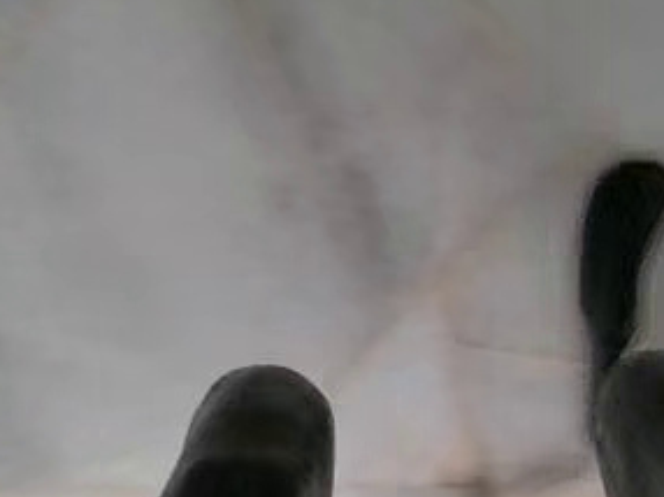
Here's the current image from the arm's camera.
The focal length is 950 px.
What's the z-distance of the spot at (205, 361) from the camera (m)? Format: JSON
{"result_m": 0.624}
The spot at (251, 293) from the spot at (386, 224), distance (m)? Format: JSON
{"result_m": 0.098}
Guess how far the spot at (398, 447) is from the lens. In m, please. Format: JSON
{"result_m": 0.611}
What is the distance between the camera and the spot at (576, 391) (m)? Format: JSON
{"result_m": 0.593}
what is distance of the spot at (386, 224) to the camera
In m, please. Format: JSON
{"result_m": 0.602}
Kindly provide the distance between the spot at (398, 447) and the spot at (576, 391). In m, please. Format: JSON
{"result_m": 0.122}
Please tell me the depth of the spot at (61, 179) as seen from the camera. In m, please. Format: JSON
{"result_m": 0.629}
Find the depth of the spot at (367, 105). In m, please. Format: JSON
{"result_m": 0.598}
